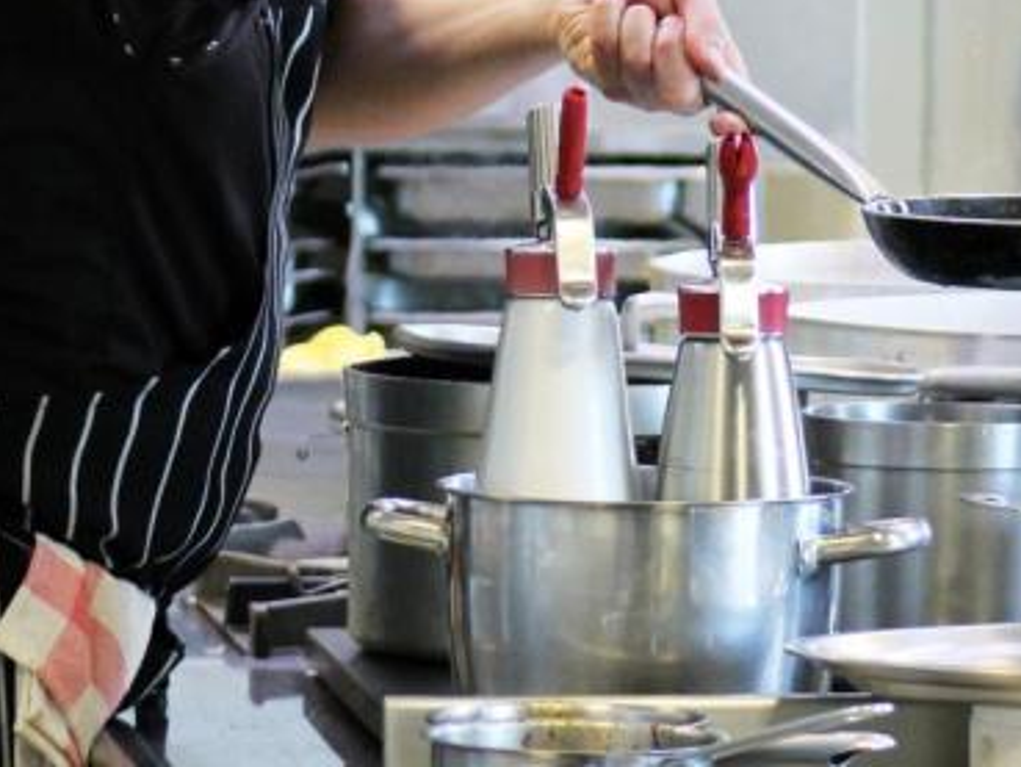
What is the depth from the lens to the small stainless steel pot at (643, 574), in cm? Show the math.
Edge pixels: (361, 527), (928, 538)
Real span across the line of sight ≈ 29.3 cm
Apparent span = √((928 − 361)² + (538 − 527)²) = 567 px
Focal length ≈ 6610 px
Depth = focal length × real span ÷ apparent span = 6610 × 29.3 ÷ 567 = 341.6 cm
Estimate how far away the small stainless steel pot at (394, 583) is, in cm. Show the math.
Edge pixels: (419, 356), (382, 657)
Real span across the line of sight ≈ 17.3 cm
Apparent span = √((419 − 382)² + (657 − 356)²) = 303 px
Depth = focal length × real span ÷ apparent span = 6610 × 17.3 ÷ 303 = 377.4 cm
